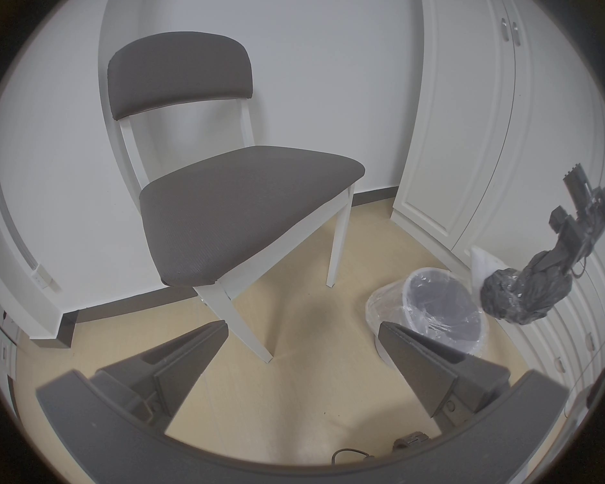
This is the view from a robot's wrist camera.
Of the spot at (374,239) and the spot at (358,174), is the latter farther from the camera? Answer yes or no. Answer: No
The spot at (397,116) is how far from the camera, in centimetres? No need to be exact. Answer: 73
How far is the spot at (330,96) from where the picture was taken, in centimetres? No need to be exact. Answer: 56
